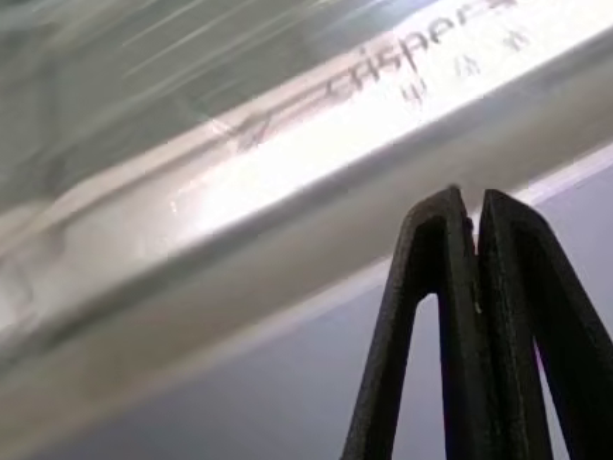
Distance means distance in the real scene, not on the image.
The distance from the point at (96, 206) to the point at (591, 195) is 228 millimetres.
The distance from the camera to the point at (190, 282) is 433 millimetres.
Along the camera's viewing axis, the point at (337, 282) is 396 millimetres out.
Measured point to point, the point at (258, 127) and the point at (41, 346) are 151 millimetres apart.
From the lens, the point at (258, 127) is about 422 millimetres away.
